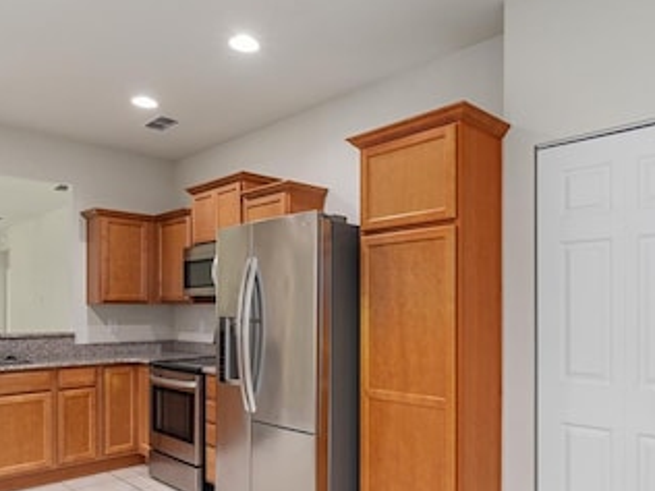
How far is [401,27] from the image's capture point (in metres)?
3.31

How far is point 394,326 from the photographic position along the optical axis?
2749mm

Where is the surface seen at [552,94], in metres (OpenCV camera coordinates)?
(1.07, -0.69, 2.61)

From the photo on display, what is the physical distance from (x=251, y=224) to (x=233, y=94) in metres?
1.47

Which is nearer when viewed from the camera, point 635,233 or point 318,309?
point 635,233

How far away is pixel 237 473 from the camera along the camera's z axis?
3.24 metres

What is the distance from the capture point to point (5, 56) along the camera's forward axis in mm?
3912

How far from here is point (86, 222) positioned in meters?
5.60

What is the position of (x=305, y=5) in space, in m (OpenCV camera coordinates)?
(-0.08, -1.23, 3.14)

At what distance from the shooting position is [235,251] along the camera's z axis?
11.3ft

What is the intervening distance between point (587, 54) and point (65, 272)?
502 cm

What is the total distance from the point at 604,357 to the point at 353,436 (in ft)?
4.51

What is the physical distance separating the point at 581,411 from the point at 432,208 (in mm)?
1149

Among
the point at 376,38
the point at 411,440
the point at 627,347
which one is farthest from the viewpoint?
the point at 376,38

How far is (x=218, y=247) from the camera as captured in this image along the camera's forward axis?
11.8ft

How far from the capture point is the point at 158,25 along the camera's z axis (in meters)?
3.44

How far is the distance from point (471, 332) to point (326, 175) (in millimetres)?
2193

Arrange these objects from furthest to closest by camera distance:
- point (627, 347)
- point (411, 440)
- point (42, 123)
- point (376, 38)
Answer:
1. point (42, 123)
2. point (376, 38)
3. point (411, 440)
4. point (627, 347)

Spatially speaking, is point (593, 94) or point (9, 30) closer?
point (593, 94)

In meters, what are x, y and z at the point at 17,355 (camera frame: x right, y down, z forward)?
(-2.70, 1.02, 5.21)

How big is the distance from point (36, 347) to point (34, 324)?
147 centimetres

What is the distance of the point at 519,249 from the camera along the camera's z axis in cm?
261

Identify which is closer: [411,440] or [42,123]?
[411,440]
